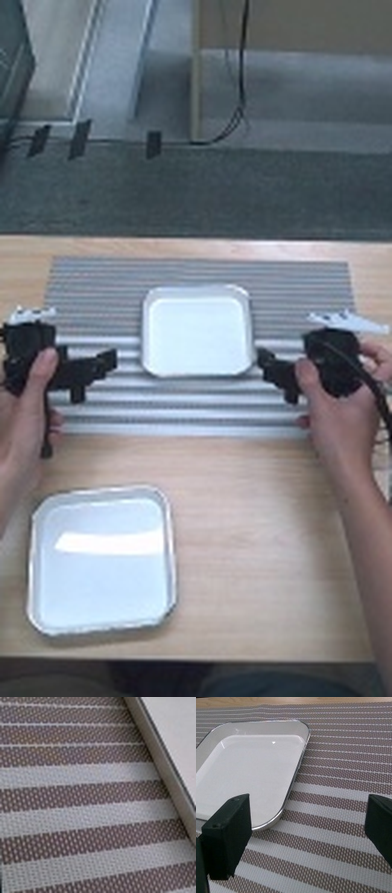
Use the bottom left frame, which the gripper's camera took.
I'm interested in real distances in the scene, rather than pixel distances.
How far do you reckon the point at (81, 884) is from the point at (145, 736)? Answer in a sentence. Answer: Between the point at (81, 884) and the point at (145, 736), the distance is 0.089 m.
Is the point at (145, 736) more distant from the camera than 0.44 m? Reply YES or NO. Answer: NO
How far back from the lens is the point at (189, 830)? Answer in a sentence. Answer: Looking through the camera, the point at (189, 830) is about 0.176 m away.
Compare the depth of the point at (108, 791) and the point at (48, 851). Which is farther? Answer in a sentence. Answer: Checking the point at (108, 791) against the point at (48, 851), the farther from the camera turns out to be the point at (108, 791).
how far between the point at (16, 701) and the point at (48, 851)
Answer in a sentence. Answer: Between the point at (16, 701) and the point at (48, 851), the distance is 0.083 m.
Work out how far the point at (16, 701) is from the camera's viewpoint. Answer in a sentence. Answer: From the viewpoint of this photo, the point at (16, 701) is 0.195 m away.
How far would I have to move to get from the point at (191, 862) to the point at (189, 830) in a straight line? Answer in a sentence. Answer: The segment joining the point at (191, 862) and the point at (189, 830) has a length of 0.015 m.
